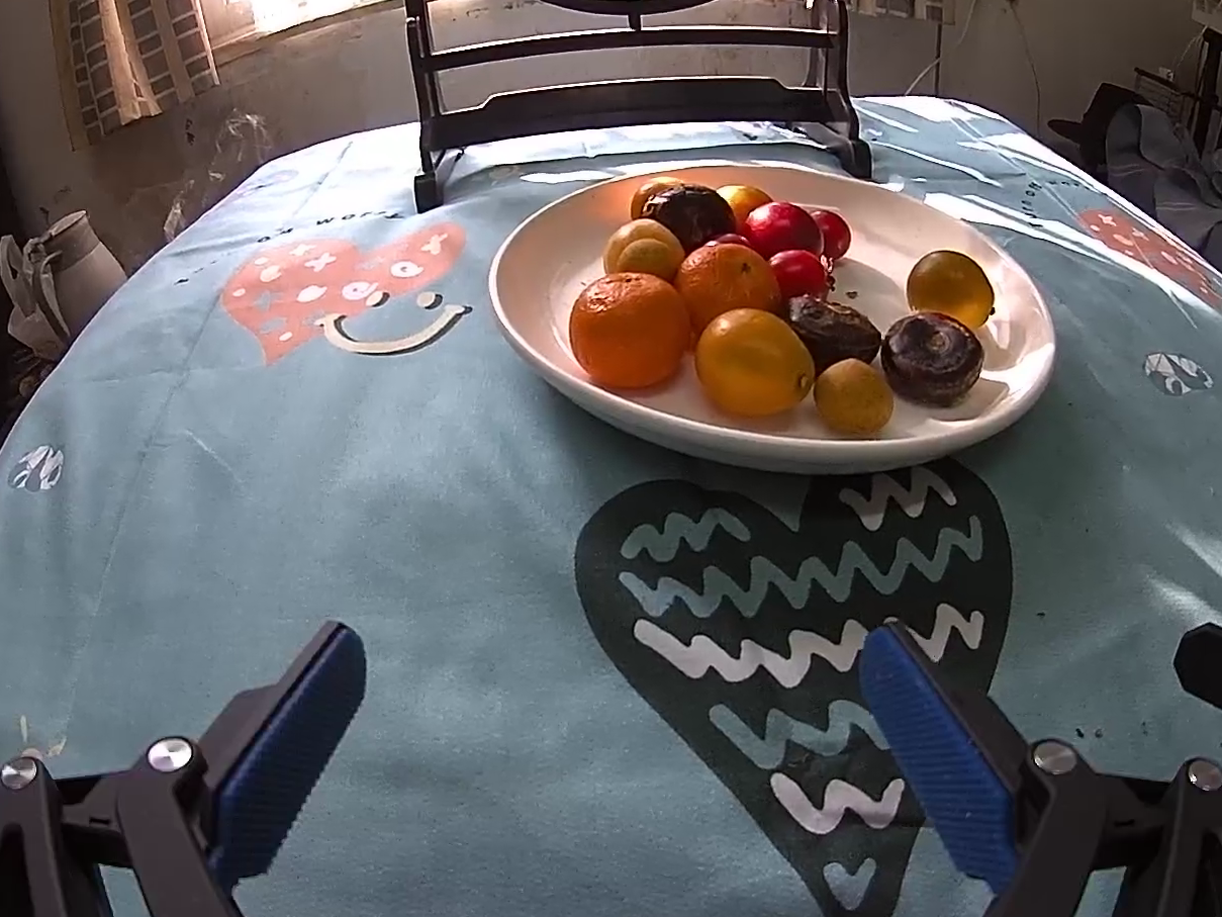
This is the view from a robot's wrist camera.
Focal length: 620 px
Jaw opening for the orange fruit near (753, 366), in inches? 1.5
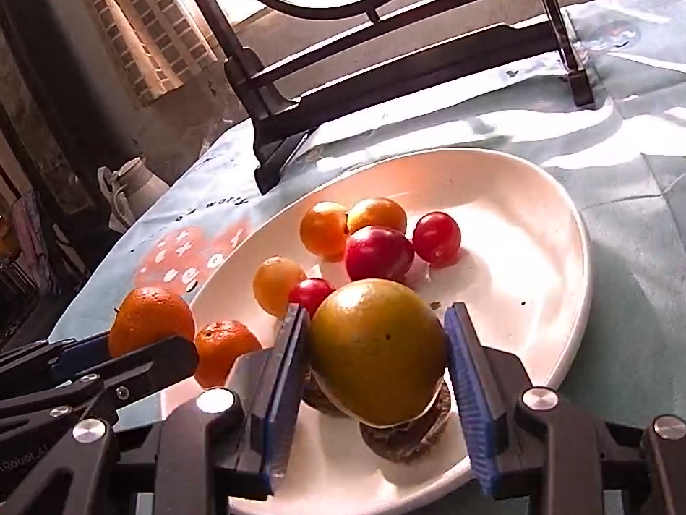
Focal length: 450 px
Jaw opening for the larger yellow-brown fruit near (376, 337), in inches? 1.5
